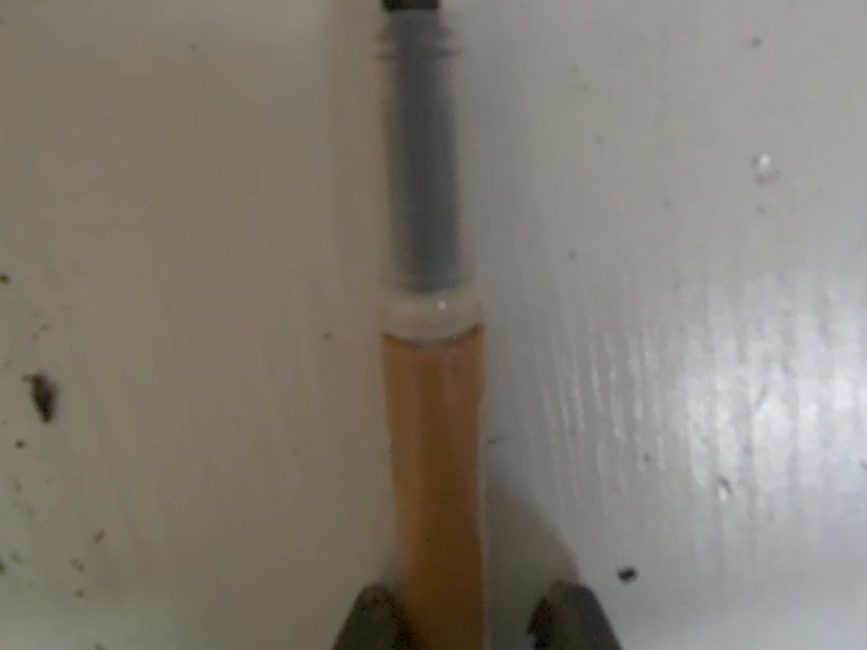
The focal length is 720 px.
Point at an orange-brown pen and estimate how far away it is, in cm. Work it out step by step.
Position in the image: (428, 313)
Endpoints: (383, 366), (483, 364)
Span in pixels = sqrt((483 - 383)**2 + (366 - 364)**2) = 100 px
Actual span ~ 1.2 cm
Distance = focal length * actual span / span in pixels = 720 * 1.2 / 100 = 8.6 cm
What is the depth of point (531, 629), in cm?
9.8
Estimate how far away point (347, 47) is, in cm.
8.0
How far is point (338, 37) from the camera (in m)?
0.08
